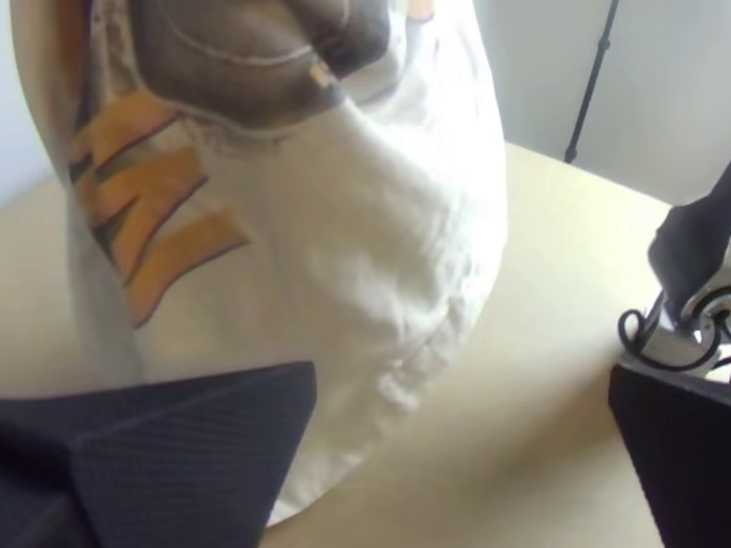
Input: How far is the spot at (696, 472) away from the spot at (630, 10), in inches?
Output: Roughly 71.3 inches.
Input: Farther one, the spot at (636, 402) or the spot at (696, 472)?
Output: The spot at (636, 402).
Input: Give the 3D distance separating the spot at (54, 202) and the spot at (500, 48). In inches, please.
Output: Roughly 68.9 inches.
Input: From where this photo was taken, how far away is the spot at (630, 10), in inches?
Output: Roughly 54.2 inches.
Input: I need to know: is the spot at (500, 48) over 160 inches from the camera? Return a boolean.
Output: False
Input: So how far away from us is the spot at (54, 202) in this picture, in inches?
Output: Roughly 19.9 inches.
